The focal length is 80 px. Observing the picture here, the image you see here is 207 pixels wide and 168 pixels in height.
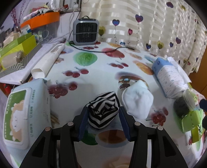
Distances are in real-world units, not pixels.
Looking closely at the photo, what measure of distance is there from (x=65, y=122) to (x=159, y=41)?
0.778 meters

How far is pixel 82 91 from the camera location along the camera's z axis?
0.552 ft

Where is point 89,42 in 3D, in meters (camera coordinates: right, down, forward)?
(-0.066, -0.211, 0.328)

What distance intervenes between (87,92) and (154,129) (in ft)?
0.463

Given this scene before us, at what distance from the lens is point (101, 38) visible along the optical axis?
45.8 centimetres

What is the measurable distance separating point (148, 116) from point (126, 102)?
6.6 cm

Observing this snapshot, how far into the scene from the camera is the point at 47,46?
32.9 cm

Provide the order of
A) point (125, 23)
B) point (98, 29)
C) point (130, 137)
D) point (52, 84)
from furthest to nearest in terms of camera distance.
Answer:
point (125, 23)
point (98, 29)
point (52, 84)
point (130, 137)

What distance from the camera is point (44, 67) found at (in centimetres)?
16.1

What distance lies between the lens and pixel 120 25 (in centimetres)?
38.2

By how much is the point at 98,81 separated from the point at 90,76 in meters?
0.027

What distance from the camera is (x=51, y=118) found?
119 millimetres

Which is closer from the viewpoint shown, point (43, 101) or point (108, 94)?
point (43, 101)

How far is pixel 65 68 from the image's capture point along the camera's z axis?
0.684 ft

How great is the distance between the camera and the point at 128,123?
0.259 ft

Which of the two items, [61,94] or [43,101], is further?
[61,94]

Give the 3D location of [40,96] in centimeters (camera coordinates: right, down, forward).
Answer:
(-9.4, 1.3, 9.1)
